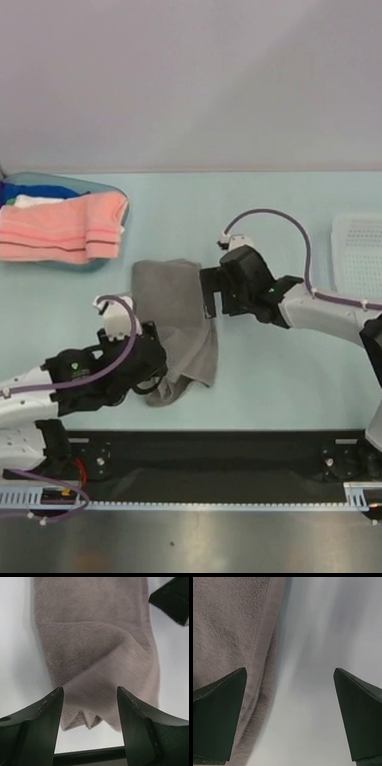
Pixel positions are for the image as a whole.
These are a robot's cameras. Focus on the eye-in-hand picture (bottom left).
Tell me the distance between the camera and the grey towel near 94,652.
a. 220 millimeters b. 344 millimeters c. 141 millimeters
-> a
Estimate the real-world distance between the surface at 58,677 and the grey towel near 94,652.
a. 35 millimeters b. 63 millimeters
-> b
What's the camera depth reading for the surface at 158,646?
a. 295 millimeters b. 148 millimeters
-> a
